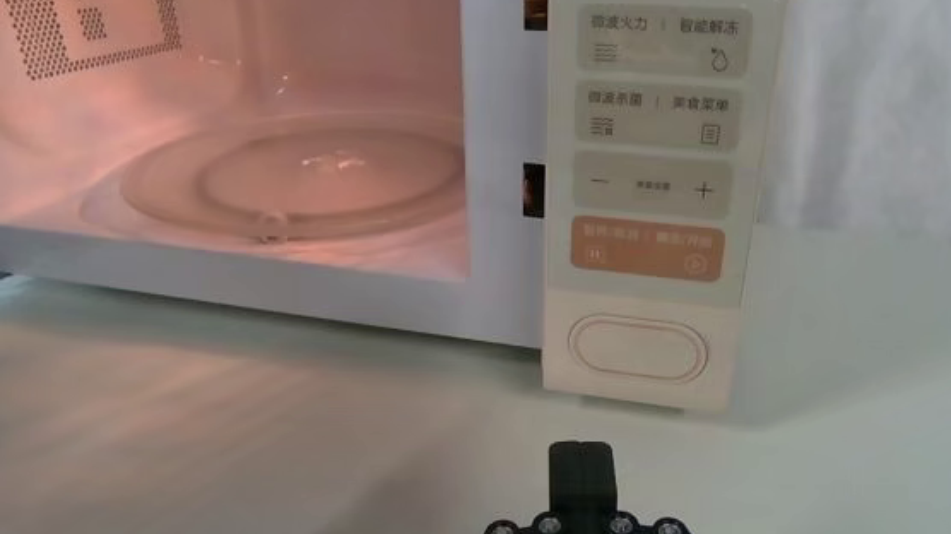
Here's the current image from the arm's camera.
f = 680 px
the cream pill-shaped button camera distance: 0.276 metres
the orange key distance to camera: 0.257 metres
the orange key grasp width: 0.022 metres
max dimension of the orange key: 0.057 metres
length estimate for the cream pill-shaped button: 0.057 metres
